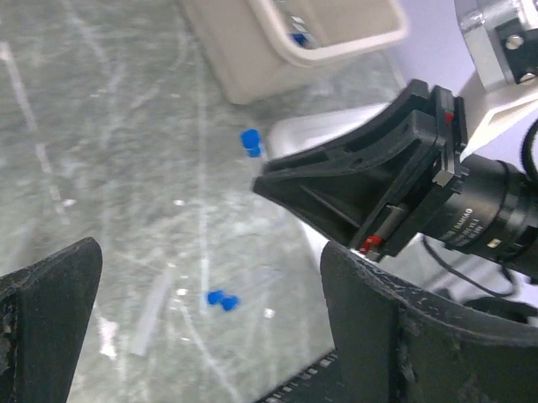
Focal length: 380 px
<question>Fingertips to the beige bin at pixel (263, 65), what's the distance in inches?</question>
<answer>approx 12.2 inches</answer>
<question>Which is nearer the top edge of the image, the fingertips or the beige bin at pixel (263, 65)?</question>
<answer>the beige bin at pixel (263, 65)</answer>
